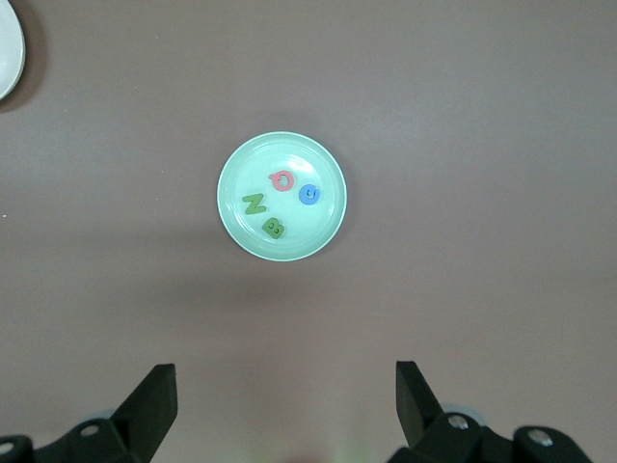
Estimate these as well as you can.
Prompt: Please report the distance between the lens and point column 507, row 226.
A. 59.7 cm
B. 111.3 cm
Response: A

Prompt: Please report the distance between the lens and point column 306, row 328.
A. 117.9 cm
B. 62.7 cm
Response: B

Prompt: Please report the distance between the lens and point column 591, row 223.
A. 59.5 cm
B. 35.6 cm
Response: A

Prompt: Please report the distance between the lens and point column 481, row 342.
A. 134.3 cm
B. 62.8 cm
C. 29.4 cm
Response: B

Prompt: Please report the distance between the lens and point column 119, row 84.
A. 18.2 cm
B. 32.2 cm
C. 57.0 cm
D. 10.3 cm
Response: C

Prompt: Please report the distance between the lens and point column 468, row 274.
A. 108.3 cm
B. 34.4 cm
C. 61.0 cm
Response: C

